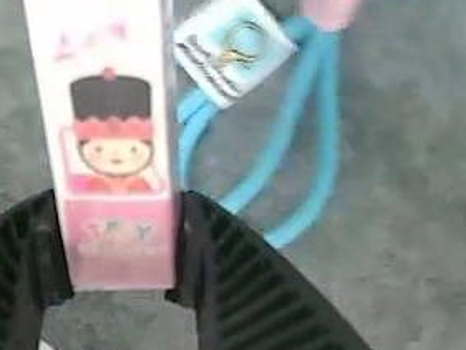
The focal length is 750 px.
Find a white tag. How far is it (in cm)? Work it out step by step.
Pixel: (233, 42)
Endpoints: (192, 79), (267, 11)
Size in pixels = √((267 - 192)² + (79 - 11)²) = 101 px
Real size ≈ 3.0 cm
Distance from the camera = focal length · real size / size in pixels = 750 · 3.0 / 101 = 22.3 cm
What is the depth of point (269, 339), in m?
0.097
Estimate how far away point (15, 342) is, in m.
0.096
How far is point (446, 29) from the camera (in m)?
0.226
